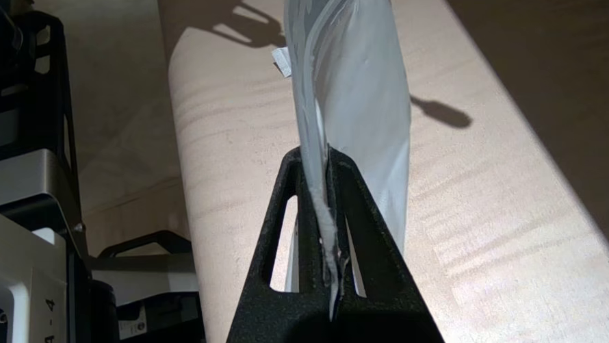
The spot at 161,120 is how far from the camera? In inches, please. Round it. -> The camera is 52 in from the spot at 161,120.
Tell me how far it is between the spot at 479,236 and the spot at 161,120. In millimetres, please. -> That's roughly 1215 mm.
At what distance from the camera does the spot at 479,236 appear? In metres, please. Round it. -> 0.23 m from the camera.
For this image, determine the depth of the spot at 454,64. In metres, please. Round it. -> About 0.29 m from the camera.
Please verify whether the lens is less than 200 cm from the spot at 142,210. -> yes
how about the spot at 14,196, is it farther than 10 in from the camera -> yes
